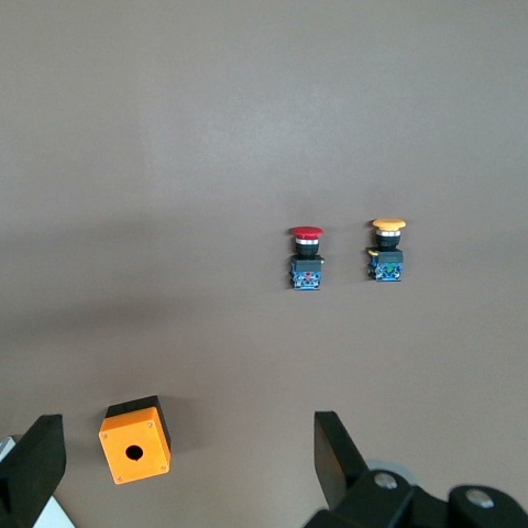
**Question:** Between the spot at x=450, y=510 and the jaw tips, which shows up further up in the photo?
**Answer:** The jaw tips

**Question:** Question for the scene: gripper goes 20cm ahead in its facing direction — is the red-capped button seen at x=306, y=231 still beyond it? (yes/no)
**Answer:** Yes

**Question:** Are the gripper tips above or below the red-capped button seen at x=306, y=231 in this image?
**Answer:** Below

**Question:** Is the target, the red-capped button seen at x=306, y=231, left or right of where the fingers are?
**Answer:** Right

